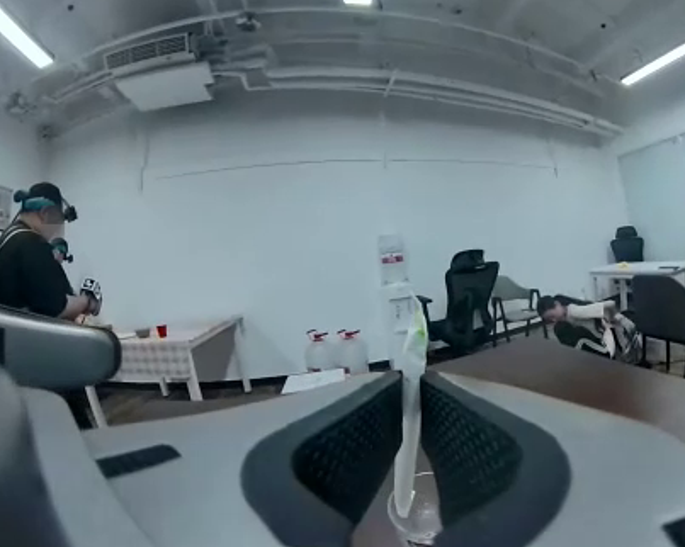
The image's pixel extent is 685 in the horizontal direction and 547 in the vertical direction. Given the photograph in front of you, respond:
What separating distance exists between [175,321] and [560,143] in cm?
565.3

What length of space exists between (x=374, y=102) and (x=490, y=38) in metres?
1.844

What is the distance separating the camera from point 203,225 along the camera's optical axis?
2685 millimetres

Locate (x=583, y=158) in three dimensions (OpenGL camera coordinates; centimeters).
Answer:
(378.8, 185.9, -269.9)

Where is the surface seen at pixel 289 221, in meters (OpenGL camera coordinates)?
(-0.554, 0.528, -2.684)

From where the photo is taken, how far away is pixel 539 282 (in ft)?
8.886

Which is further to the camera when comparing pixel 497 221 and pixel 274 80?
pixel 497 221

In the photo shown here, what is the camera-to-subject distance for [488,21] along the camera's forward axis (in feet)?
6.447

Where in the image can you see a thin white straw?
(408, 354)

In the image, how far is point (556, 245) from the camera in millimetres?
2705

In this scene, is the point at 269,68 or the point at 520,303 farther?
the point at 520,303

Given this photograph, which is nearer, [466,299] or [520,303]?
[466,299]

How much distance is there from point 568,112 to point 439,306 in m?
3.156

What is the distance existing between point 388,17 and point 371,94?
36.92 inches

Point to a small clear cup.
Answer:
[418,507]

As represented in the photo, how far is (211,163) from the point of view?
8.793 feet

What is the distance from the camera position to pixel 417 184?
269.3 cm

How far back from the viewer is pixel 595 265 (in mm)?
2707

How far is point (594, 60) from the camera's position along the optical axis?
170.5cm
